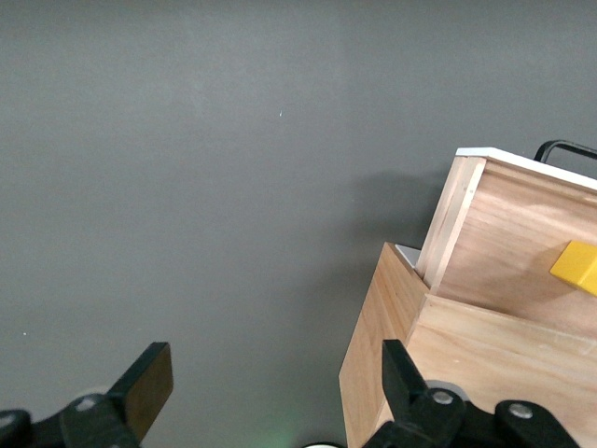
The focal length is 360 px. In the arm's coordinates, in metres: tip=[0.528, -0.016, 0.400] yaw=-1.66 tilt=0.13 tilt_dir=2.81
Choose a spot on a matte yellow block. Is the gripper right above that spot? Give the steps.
Matte yellow block: at (575, 266)
Where the gripper would land: (303, 211)
Gap right in the image ≈ 0.314 m
Gap up in the image ≈ -0.040 m
Image right, in the arm's axes = (cos(yaw), sin(yaw)) = (cos(-1.66), sin(-1.66)) = (-0.089, -0.996)
Image up, in the arm's axes = (-sin(yaw), cos(yaw)) = (0.996, -0.089)
Move = gap right × image right + gap up × image up = 0.314 × (-0.089, -0.996) + (-0.040) × (0.996, -0.089) = (-0.068, -0.309) m
Target = tip + move = (0.528, -0.016) + (-0.068, -0.309) = (0.460, -0.325) m
Length of the move = √((-0.068)² + (-0.309)²) = 0.316 m
Lined up (within 0.02 m)? 0.316 ≥ 0.02, so no
